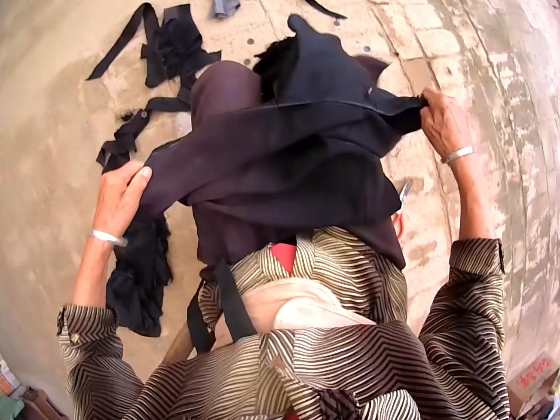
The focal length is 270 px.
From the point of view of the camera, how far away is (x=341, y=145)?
1.080ft

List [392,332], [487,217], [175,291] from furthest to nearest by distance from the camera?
[175,291], [487,217], [392,332]

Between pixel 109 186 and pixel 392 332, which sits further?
pixel 109 186

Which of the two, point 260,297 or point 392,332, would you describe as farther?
point 260,297

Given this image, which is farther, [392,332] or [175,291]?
[175,291]

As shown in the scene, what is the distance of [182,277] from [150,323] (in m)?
0.25

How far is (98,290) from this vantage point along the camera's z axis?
0.28 metres

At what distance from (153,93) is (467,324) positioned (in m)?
0.97

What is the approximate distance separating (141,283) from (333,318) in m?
0.76

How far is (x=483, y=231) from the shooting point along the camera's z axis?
27.2 centimetres

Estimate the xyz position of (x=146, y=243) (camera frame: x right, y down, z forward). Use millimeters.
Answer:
(-438, 110, 787)

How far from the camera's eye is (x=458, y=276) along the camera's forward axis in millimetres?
299

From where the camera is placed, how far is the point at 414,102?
1.112 feet

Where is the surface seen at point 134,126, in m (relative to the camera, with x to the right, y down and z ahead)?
(-0.486, -0.278, 0.754)

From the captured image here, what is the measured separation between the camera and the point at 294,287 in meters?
0.33

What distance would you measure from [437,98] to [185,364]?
1.530 feet

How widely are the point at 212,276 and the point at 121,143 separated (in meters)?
0.66

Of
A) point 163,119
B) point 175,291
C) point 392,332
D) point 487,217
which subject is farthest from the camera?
point 175,291

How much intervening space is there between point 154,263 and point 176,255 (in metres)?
0.08

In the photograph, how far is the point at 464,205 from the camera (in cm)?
29.8

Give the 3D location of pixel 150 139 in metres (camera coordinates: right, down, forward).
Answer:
(-0.423, -0.230, 0.770)

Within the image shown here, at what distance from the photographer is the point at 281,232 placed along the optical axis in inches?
15.82

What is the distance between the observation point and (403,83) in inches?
28.87
